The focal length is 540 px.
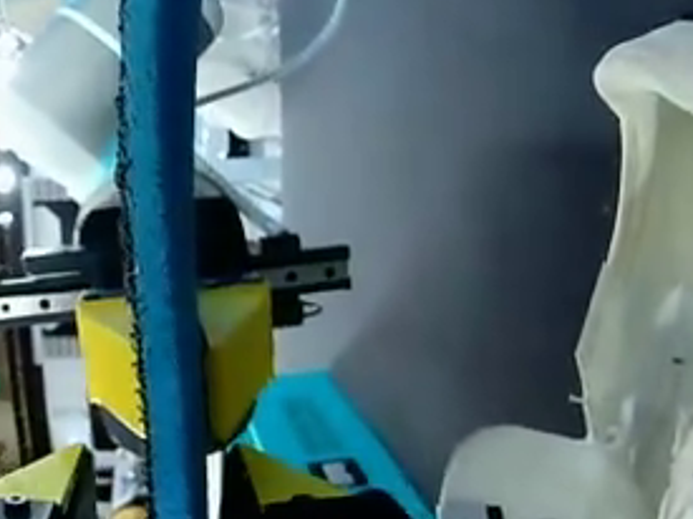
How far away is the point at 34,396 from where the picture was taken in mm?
5511

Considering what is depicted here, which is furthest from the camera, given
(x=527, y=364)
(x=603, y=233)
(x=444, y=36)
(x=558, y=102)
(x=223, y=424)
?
(x=444, y=36)

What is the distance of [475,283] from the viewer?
43.5 cm

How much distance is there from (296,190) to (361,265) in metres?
0.303

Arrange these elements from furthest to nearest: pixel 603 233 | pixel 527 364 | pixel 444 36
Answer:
pixel 444 36 > pixel 527 364 > pixel 603 233

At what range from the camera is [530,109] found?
0.356m

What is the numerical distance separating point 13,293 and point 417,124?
0.424 m

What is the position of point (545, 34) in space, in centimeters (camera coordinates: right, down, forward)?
(14.7, -14.5, 32.7)

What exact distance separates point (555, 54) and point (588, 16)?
4.0 cm

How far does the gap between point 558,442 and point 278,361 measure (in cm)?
88.2

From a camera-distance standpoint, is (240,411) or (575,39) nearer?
(240,411)

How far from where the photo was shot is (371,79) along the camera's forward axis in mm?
596

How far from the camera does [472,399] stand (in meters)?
0.432

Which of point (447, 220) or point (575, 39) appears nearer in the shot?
point (575, 39)

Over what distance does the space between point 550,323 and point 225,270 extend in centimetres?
25.1

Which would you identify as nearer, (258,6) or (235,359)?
(235,359)

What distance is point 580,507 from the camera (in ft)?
0.565

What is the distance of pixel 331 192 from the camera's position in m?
0.751

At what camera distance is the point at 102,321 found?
10.8cm

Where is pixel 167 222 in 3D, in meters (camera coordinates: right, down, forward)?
(-0.021, -0.004, 0.060)

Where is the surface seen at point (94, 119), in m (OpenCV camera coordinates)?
(-0.150, -0.087, 0.290)

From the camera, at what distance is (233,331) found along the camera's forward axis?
107 millimetres

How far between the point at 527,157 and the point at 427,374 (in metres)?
0.234
